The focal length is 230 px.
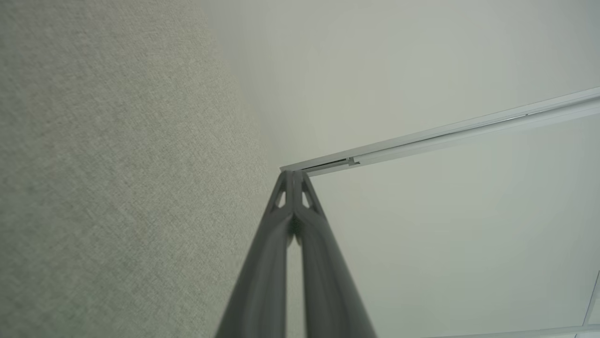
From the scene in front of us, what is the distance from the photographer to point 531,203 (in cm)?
70.5

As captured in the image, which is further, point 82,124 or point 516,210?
point 516,210

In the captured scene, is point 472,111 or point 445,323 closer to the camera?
point 472,111

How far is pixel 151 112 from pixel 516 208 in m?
1.02

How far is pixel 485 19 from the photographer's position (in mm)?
527

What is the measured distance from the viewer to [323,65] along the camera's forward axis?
624mm

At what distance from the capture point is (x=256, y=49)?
631 mm

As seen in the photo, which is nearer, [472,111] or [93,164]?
[93,164]

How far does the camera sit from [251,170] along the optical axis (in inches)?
12.55

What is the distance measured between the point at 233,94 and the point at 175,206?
0.678 ft

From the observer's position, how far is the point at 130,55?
0.18 meters

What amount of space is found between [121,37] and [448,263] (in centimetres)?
112.3

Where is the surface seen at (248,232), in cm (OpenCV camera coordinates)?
(-6.0, 8.4, 26.9)

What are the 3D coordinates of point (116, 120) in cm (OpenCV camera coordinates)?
(-12.7, -2.8, 15.5)

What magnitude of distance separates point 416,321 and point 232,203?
1241 mm

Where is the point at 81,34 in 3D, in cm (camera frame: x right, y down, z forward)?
(-14.7, -8.5, 14.6)

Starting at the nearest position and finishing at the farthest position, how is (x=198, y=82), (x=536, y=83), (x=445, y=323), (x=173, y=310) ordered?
(x=173, y=310), (x=198, y=82), (x=536, y=83), (x=445, y=323)

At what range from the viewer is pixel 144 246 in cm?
15.1

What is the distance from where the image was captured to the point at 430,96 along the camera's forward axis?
2.054 ft

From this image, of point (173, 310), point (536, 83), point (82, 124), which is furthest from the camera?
point (536, 83)

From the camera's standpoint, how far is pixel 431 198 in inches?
30.39

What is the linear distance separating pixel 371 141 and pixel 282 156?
28.7 centimetres

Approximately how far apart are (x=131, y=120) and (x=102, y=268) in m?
0.10
